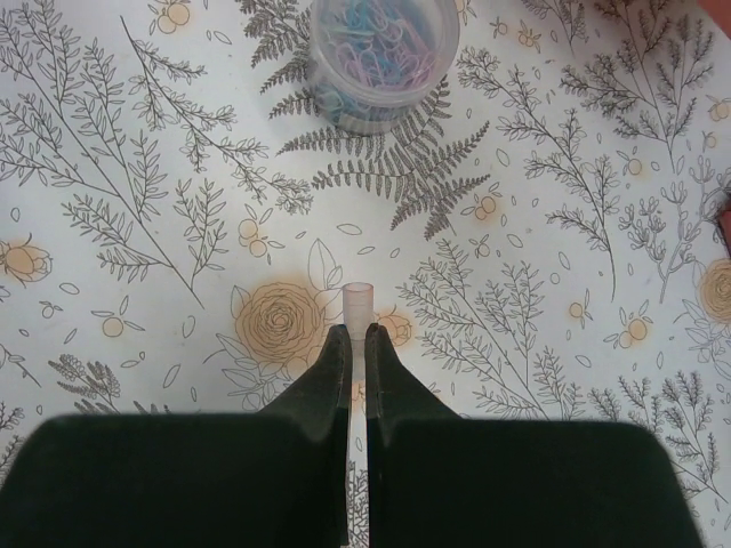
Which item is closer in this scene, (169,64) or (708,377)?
(169,64)

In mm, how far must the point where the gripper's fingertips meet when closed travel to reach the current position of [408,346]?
89

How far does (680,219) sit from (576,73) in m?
0.106

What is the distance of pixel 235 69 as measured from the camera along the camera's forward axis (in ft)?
0.702

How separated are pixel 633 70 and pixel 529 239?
11.7 centimetres

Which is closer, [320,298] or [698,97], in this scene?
[320,298]

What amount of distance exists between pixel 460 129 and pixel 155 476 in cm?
23.4

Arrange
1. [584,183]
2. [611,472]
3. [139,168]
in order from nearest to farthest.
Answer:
[611,472] < [139,168] < [584,183]

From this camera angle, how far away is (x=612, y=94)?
252 millimetres

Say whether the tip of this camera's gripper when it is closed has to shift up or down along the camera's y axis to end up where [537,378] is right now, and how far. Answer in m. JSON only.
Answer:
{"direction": "down", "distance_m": 0.036}

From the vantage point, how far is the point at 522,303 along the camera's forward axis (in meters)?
0.245

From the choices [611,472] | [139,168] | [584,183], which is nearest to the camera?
[611,472]

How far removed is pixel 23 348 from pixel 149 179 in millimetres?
95

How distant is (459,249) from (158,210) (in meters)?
0.151

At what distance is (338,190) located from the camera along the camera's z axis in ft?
0.737

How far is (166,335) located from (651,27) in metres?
0.313

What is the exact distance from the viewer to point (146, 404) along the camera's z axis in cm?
21.1

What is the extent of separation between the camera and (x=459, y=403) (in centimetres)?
24.0

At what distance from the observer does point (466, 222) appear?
0.238m

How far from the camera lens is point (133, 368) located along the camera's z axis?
209 millimetres

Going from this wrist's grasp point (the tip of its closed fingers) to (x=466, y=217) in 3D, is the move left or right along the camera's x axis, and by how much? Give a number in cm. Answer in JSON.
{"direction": "right", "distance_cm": 5.5}

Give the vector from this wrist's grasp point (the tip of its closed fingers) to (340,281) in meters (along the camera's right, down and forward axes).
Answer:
(-0.011, -0.018, 0.077)

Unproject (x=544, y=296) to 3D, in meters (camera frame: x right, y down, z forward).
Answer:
(0.099, 0.010, 0.247)

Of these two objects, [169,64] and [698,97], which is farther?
[698,97]

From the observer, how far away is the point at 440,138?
0.767ft

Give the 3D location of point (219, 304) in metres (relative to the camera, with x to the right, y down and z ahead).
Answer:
(-0.070, 0.012, 0.216)

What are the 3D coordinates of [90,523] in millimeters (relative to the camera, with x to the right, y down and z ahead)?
(-18, 16, 30)
